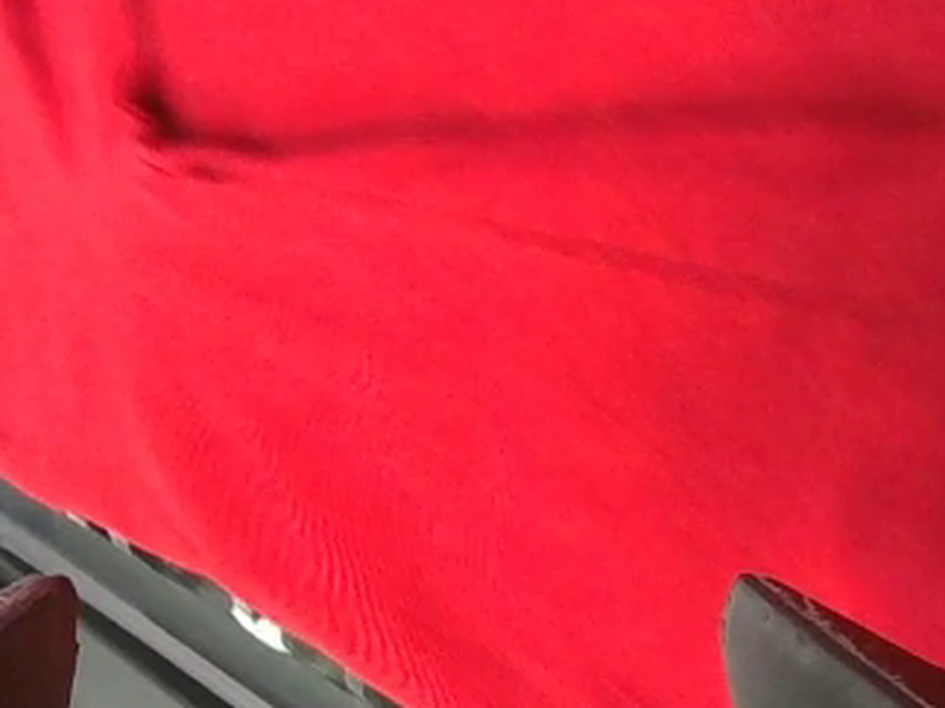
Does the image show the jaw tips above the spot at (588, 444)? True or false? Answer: False.
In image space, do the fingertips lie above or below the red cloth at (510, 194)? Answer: The fingertips appear below the red cloth at (510, 194) in the photo.
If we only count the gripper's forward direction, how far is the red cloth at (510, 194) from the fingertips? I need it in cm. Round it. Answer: Still 9 centimetres.
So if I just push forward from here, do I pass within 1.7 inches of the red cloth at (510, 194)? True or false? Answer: true
